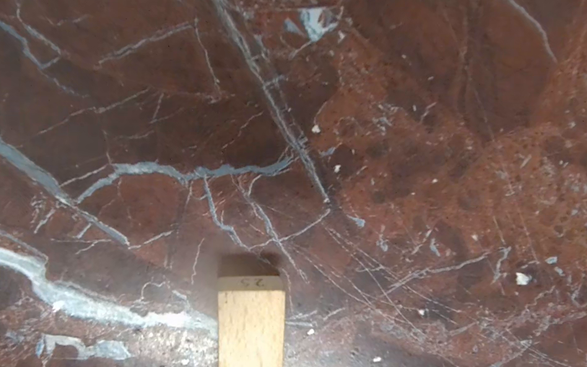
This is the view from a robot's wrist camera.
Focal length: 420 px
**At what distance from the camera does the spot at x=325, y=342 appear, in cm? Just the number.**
16.9

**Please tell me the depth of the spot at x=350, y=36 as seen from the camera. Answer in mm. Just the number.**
152

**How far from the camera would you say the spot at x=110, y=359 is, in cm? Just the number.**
15.4

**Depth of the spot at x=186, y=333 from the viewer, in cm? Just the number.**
15.8

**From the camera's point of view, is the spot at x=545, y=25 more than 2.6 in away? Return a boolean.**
True

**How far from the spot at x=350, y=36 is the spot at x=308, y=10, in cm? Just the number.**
1.7

